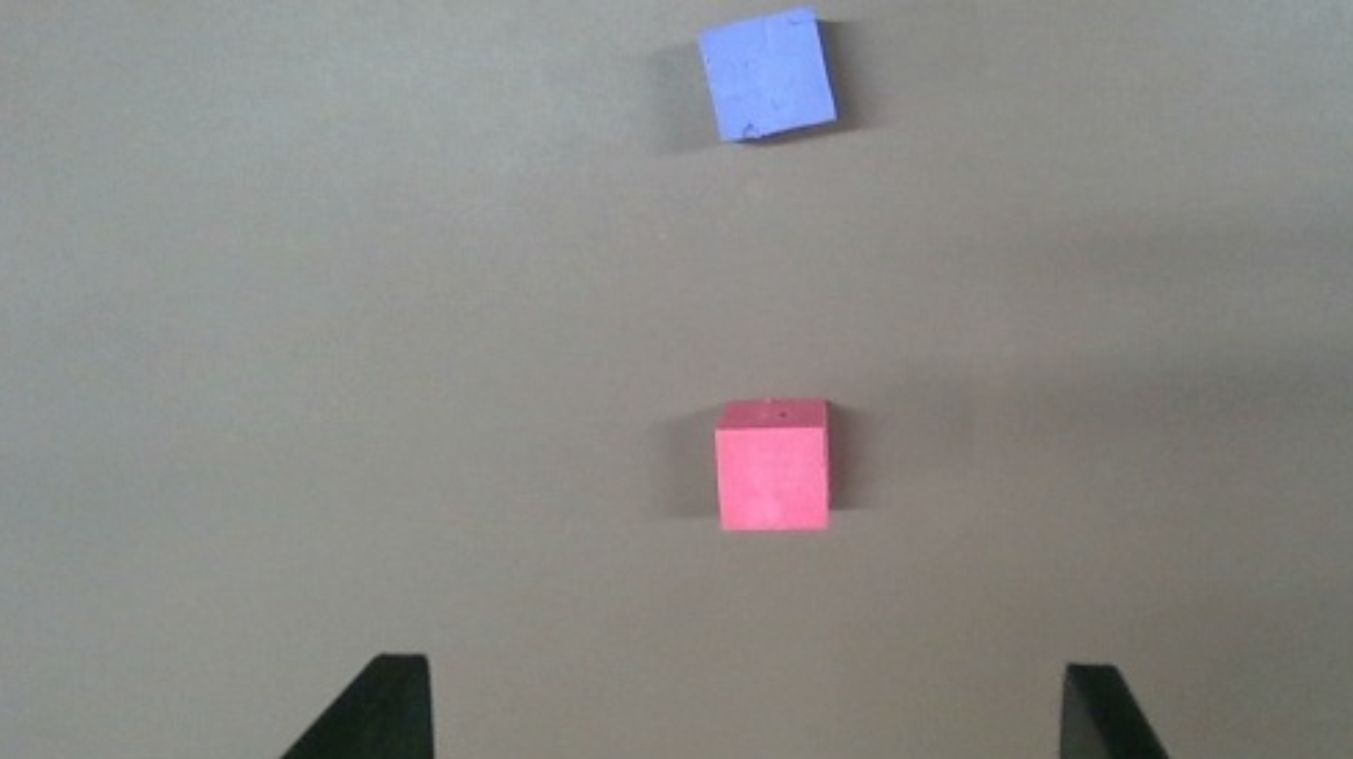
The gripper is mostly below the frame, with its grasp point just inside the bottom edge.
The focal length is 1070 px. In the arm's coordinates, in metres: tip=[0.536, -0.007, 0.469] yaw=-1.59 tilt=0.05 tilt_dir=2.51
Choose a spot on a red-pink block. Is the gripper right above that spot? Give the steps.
Red-pink block: at (771, 445)
Where the gripper would land: (822, 321)
Offset right in the image ≈ -0.027 m
Offset up in the image ≈ -0.062 m
Image right, in the arm's axes = (cos(yaw), sin(yaw)) = (cos(-1.59), sin(-1.59)) = (-0.019, -1.000)
Image up, in the arm's axes = (-sin(yaw), cos(yaw)) = (1.000, -0.019)
Move = offset right * image right + offset up * image up = -0.027 * (-0.019, -1.000) + (-0.062) * (1.000, -0.019) = (-0.061, 0.028) m
Goal = tip + move = (0.536, -0.007) + (-0.061, 0.028) = (0.475, 0.021) m
Length of the move = sqrt((-0.061)^2 + 0.028^2) = 0.067 m
Lined up (within 0.02 m)? 0.067 >= 0.02, so no
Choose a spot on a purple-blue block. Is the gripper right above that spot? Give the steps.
Purple-blue block: at (766, 62)
Where the gripper would land: (822, 321)
Offset right in the image ≈ -0.025 m
Offset up in the image ≈ 0.145 m
Image right, in the arm's axes = (cos(yaw), sin(yaw)) = (cos(-1.59), sin(-1.59)) = (-0.019, -1.000)
Image up, in the arm's axes = (-sin(yaw), cos(yaw)) = (1.000, -0.019)
Move = offset right * image right + offset up * image up = -0.025 * (-0.019, -1.000) + 0.145 * (1.000, -0.019) = (0.145, 0.022) m
Goal = tip + move = (0.536, -0.007) + (0.145, 0.022) = (0.681, 0.015) m
Length of the move = sqrt(0.145^2 + 0.022^2) = 0.147 m
Lined up (within 0.02 m)? 0.147 >= 0.02, so no
